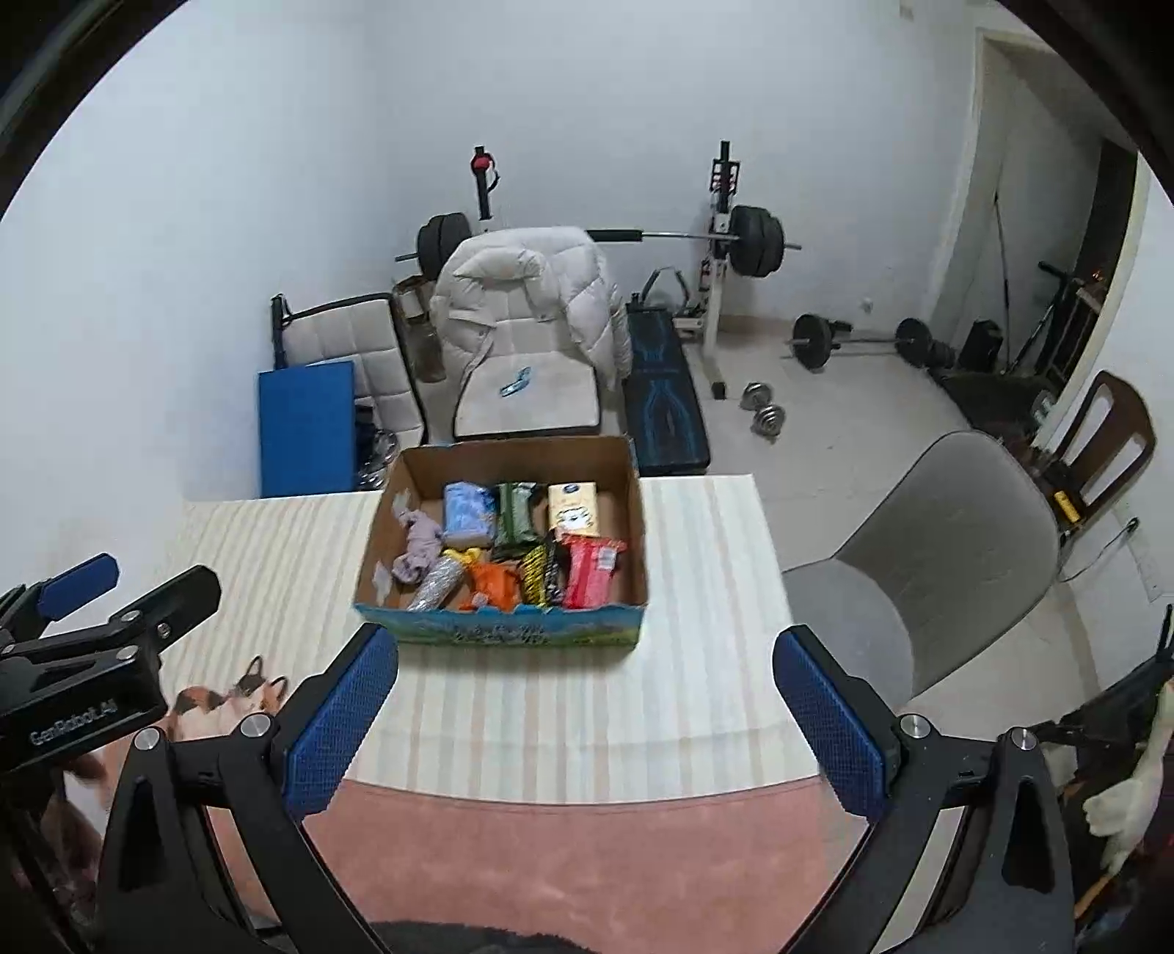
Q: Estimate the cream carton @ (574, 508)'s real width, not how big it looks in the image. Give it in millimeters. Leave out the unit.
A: 64
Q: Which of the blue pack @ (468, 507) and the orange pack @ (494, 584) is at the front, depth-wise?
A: orange pack
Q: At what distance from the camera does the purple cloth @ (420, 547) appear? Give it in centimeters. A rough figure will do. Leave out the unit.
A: 57
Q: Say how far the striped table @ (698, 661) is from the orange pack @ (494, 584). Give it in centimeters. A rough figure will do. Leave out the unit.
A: 26
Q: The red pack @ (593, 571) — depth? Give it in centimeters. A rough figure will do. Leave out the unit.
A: 53
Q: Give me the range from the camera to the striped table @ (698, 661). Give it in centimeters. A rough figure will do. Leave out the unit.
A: 51
